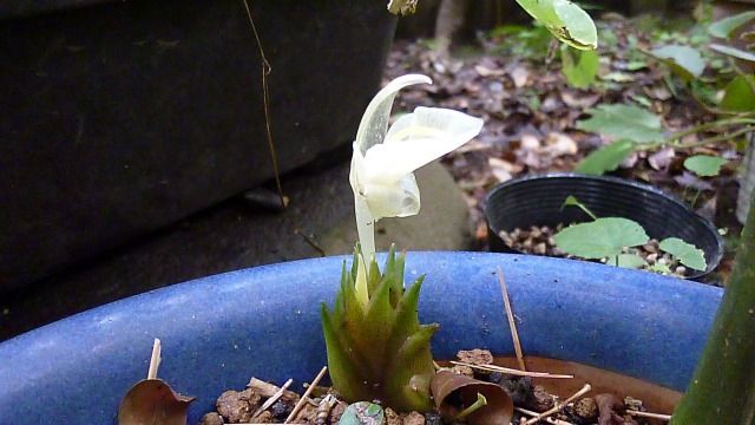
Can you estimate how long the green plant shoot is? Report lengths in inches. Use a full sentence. The overall length of the green plant shoot works out to 4.3 in.
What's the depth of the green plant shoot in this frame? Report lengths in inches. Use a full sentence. The range from the camera to the green plant shoot is 16.0 in.
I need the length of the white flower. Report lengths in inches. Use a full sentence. Taking its longest dimension, the white flower measures about 2.8 in.
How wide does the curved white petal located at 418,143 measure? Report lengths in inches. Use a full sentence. A grasp on the curved white petal located at 418,143 requires a jaw opening of about 0.7 in.
